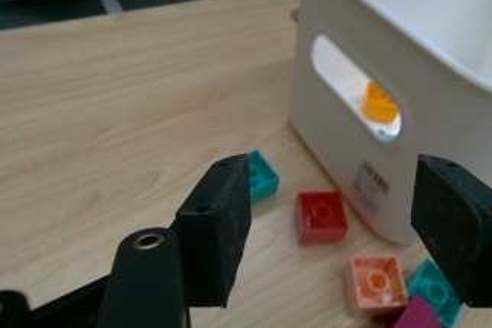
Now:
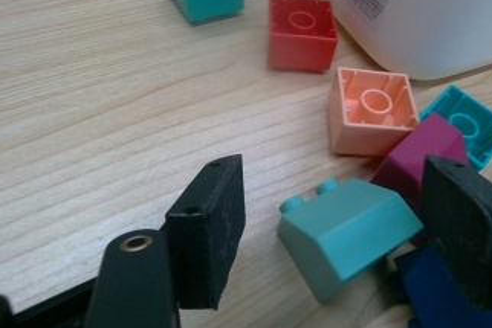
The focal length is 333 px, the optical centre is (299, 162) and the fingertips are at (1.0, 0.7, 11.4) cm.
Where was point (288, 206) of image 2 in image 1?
out of view
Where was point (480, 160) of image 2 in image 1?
[448, 322]
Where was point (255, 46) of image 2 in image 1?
[288, 222]
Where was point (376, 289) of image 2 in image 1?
out of view
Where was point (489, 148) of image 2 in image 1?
[454, 312]
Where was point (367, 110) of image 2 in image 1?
[372, 290]
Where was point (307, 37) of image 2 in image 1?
[327, 229]
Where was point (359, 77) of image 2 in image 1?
[365, 262]
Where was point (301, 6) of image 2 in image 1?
[321, 200]
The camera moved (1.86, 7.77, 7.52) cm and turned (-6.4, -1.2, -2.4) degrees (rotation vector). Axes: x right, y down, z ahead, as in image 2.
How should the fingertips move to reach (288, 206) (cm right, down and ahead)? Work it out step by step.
Same point in image 1: out of view, so can't triangulate
Depth by eye ≈ 11.3 cm
Right of the camera = (x − centre x) × depth / focal length = (288 − 299) × 11.3 / 333 = -0.4 cm
Down from the camera = (y − centre y) × depth / focal length = (206 − 162) × 11.3 / 333 = 1.5 cm
Offset = (right, down, depth) − fingertips = (-0.4, 1.5, 11.3) − (1.0, 0.7, 11.4) = (-1.4, 0.8, -0.1) cm
Between the fingers? yes
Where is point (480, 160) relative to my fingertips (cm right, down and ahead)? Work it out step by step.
Same point in image 1: (448, 322)
Lens distortion: small
Corrected for the turn = (448, 322) rotated by (6.4, 1.2, 2.4) degrees = (443, 285)
Parallax in y = 285 − 160 = 125 px
Pixels from centre = 285 − 162 = 123 px
Depth = (focal length × move down − pixels from centre × move ahead) / parallax = (333 × 7.77 − 123 × 7.52) / 125 = (2587.41 − 924.96) / 125 = 1662.45 / 125 = 13.3 cm
Right of the camera = (x − centre x) × depth / focal length = (480 − 299) × 13.3 / 333 = 7.2 cm
Down from the camera = (y − centre y) × depth / focal length = (160 − 162) × 13.3 / 333 = -0.1 cm
Offset = (right, down, depth) − fingertips = (7.2, -0.1, 13.3) − (1.0, 0.7, 11.4) = (6.2, -0.8, 1.9) cm
Between the fingers? no
